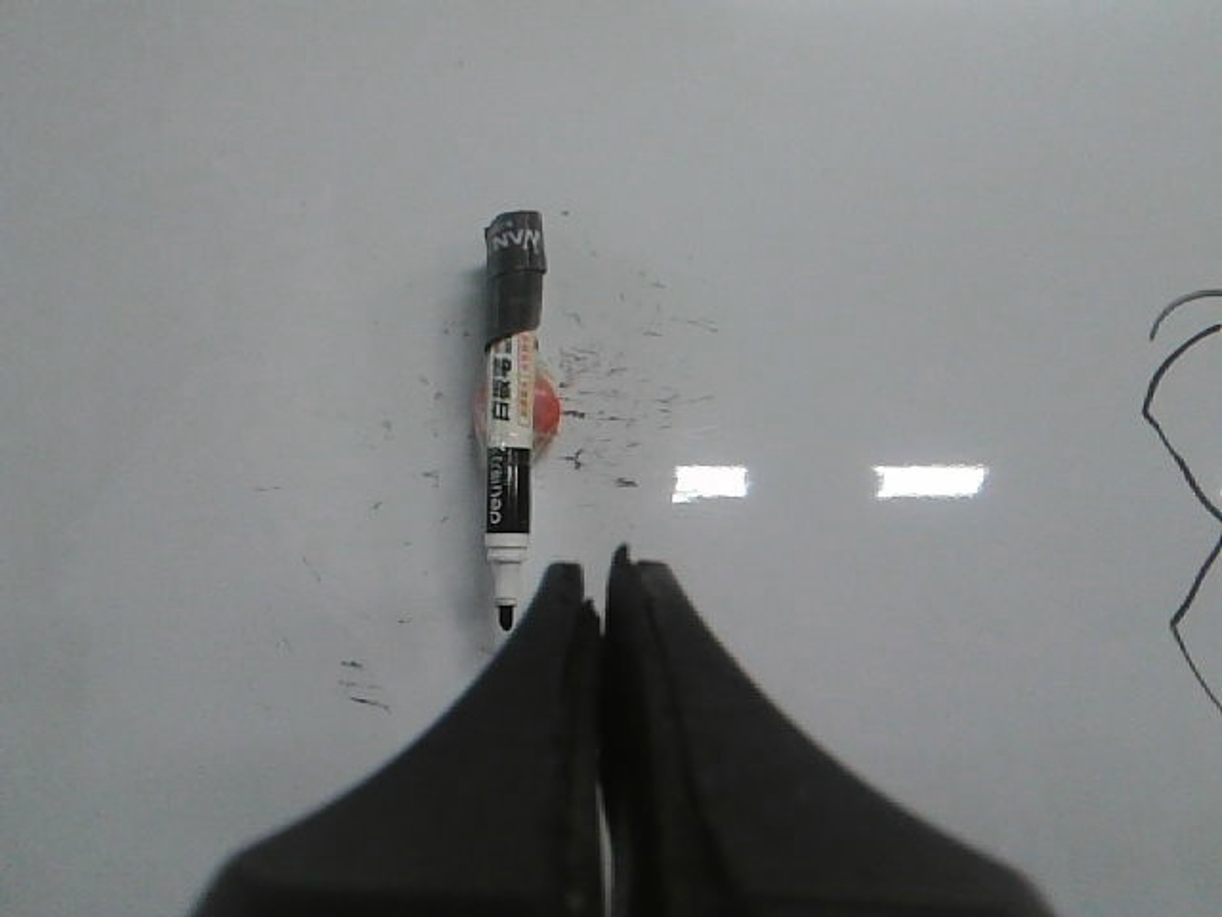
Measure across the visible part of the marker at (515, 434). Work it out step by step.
Real size: about 13.0 cm
Edge pixels: (515, 213), (515, 604)
Size in the image = 604 - 213 = 391 px
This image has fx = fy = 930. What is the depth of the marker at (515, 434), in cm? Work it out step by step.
Depth = focal length * real size / size in the image = 930 * 13.0 / 391 = 30.9 cm
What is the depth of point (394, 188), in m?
0.34
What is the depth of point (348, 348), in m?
0.34
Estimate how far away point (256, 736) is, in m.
0.32
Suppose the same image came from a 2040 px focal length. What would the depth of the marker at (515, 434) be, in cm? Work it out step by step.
Depth = focal length * real size / size in the image = 2040 * 13.0 / 391 = 67.8 cm
